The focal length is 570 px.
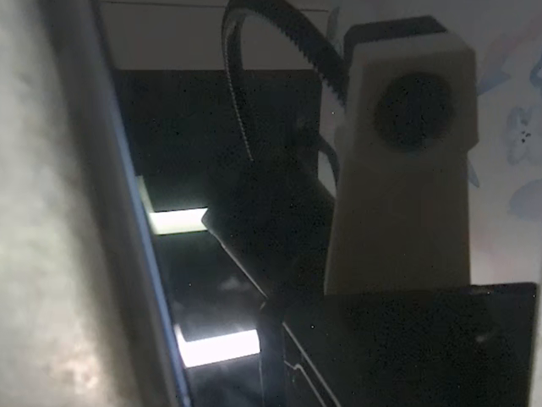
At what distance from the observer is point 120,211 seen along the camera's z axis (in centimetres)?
6.7

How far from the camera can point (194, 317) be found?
74 millimetres

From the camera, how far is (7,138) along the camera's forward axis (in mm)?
58

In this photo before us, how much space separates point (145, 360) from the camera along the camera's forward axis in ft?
0.24

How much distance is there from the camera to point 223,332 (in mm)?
77

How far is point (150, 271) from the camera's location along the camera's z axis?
7.0 centimetres

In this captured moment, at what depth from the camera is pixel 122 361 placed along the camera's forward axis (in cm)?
7.1
